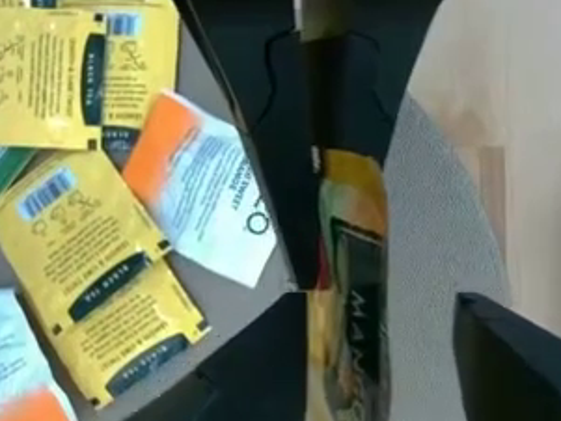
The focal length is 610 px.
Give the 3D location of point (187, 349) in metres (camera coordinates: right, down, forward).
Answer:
(-0.042, 0.063, 0.280)

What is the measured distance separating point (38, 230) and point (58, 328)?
0.046m

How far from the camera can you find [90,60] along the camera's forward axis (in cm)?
29.1

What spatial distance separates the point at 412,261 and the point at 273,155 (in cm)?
17.4

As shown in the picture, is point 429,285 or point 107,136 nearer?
point 429,285

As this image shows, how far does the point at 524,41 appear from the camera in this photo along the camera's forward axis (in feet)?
0.898

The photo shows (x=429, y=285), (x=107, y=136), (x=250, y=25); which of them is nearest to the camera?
(x=250, y=25)

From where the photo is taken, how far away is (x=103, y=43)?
293mm

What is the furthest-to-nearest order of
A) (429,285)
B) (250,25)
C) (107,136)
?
(107,136) > (429,285) > (250,25)

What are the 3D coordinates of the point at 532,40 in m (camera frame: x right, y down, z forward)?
(0.117, -0.079, 0.273)

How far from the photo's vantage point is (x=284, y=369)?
78mm

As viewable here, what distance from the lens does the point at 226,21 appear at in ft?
0.334

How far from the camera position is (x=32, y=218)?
0.289 metres

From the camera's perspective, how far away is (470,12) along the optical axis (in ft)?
0.915

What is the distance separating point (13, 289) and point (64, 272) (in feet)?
0.104

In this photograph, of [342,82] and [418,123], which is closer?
[342,82]

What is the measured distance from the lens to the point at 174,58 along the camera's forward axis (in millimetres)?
291

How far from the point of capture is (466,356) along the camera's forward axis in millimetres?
97

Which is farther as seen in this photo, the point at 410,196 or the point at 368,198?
the point at 410,196

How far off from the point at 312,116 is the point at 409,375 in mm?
177

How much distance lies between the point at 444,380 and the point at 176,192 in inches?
5.81

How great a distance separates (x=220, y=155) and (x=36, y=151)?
0.290 ft

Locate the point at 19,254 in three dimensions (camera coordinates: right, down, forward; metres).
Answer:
(-0.118, 0.020, 0.288)
